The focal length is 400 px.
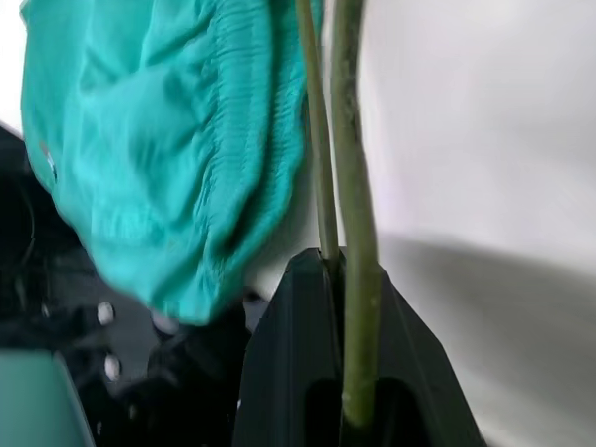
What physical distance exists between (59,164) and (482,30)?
0.29m

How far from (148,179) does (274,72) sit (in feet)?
0.22

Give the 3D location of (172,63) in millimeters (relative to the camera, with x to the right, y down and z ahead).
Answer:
(-48, -61, 147)

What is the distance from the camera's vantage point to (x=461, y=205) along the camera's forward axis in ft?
0.37

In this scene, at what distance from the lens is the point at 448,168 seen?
11.4 centimetres

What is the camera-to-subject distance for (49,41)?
276 millimetres

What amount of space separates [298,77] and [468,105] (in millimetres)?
54

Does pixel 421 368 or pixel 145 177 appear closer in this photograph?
pixel 421 368

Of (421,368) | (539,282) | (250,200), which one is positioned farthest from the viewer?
(250,200)

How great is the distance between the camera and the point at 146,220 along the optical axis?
0.572ft

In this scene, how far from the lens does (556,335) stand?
10.1cm

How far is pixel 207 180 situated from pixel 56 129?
0.22 metres

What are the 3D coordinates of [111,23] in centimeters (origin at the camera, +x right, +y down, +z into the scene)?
(-8.9, -9.6, 18.4)

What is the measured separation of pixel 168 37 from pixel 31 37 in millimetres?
217

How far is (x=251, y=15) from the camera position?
13.1 centimetres

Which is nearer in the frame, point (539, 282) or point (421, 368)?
point (421, 368)

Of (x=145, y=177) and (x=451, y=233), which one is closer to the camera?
(x=451, y=233)

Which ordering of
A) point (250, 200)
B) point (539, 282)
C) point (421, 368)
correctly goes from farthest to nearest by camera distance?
point (250, 200) → point (539, 282) → point (421, 368)

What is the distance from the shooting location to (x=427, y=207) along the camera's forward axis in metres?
0.12

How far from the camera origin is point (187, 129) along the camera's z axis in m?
0.15

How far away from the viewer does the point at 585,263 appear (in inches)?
3.76

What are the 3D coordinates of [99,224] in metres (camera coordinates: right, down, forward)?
(-0.107, 0.001, 0.209)
